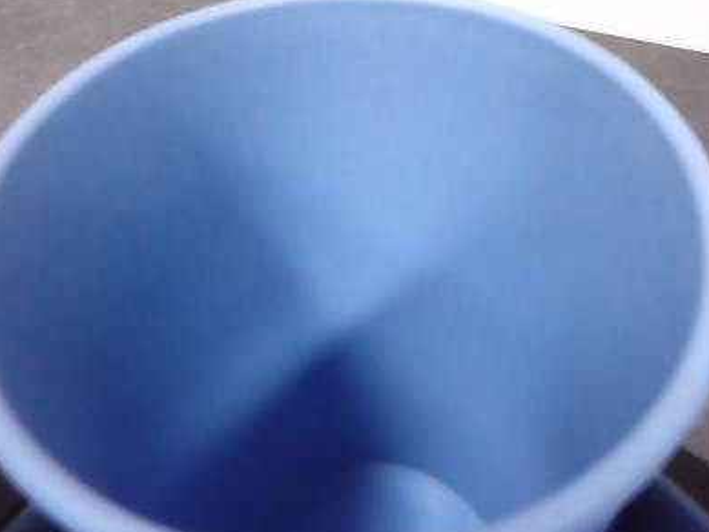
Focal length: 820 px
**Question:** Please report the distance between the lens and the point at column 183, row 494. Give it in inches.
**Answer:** Around 5.2 inches.

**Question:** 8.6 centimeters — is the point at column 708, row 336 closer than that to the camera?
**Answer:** Yep.

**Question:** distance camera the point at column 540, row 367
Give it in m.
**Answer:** Around 0.121 meters.

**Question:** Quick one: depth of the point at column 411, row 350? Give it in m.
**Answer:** Around 0.144 meters.

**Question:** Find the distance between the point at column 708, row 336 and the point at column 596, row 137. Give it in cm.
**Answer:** Around 3.3 centimeters.

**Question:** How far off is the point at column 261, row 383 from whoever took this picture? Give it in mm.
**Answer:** Around 144 millimeters.

